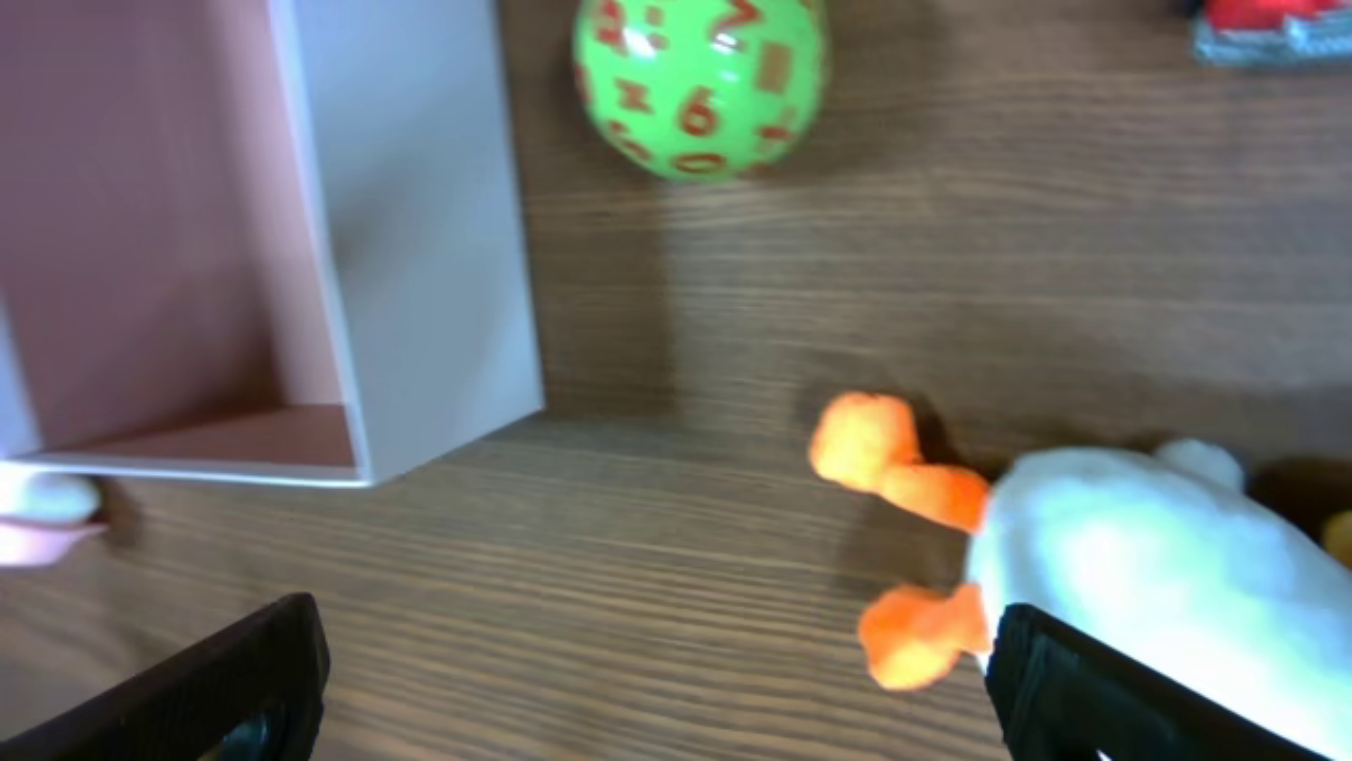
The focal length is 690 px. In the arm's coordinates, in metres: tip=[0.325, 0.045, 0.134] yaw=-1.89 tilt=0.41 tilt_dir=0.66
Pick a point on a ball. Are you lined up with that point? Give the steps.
Ball: at (698, 87)
Spot straight below the gripper: (819, 403)
Offset right in the image ≈ -0.023 m
Offset up in the image ≈ 0.087 m
Image right, in the arm's axes = (cos(yaw), sin(yaw)) = (cos(-1.89), sin(-1.89)) = (-0.314, -0.949)
Image up, in the arm's axes = (-sin(yaw), cos(yaw)) = (0.949, -0.314)
Move = offset right · image right + offset up · image up = -0.023 · (-0.314, -0.949) + 0.087 · (0.949, -0.314) = (0.090, -0.005) m
Target = tip + move = (0.325, 0.045) + (0.090, -0.005) = (0.415, 0.040) m
Length of the move = √(0.090² + (-0.005)²) = 0.090 m
Lined up (within 0.02 m)? 0.090 ≥ 0.02, so no
